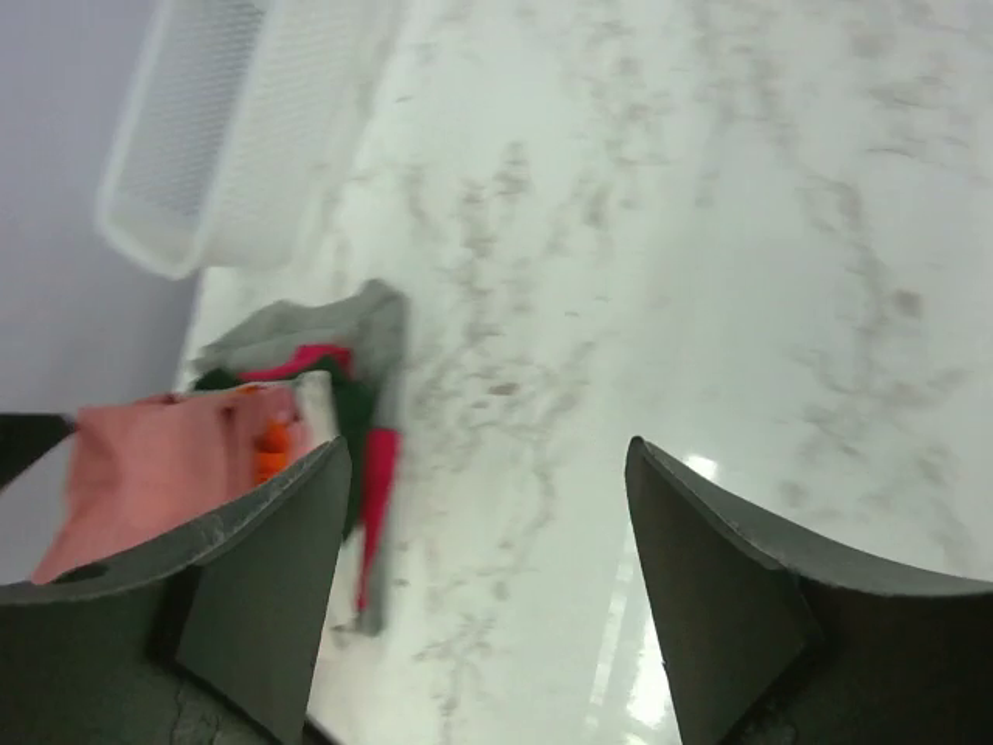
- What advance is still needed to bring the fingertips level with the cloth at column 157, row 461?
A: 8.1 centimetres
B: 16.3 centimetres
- B
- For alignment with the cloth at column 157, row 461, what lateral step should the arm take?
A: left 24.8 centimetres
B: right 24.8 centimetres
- A
